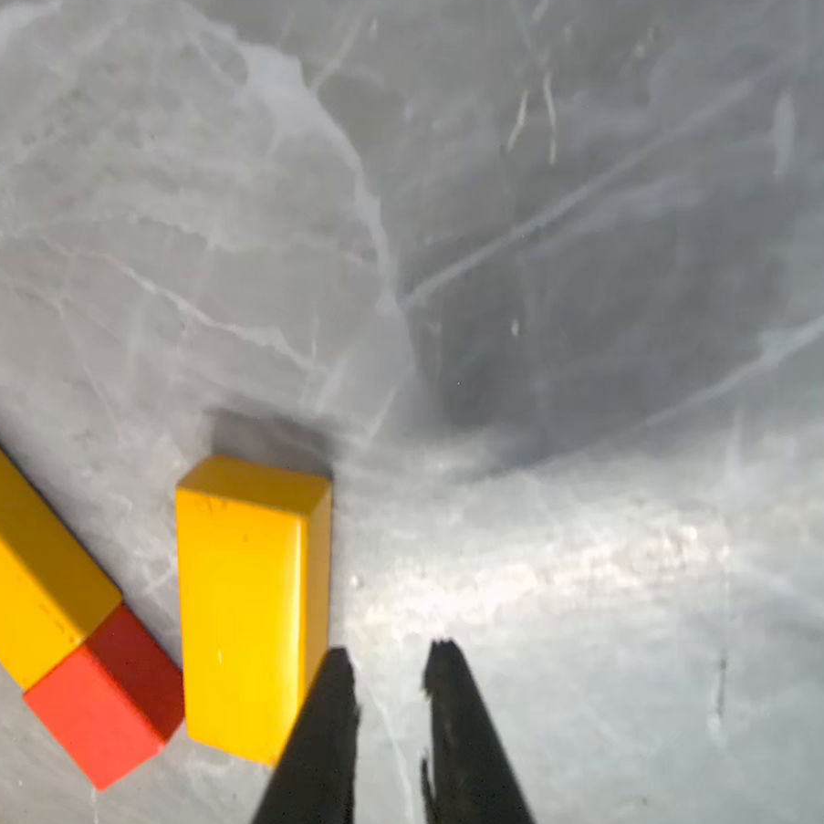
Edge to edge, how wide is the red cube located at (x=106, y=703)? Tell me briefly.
Close to 3.4 cm.
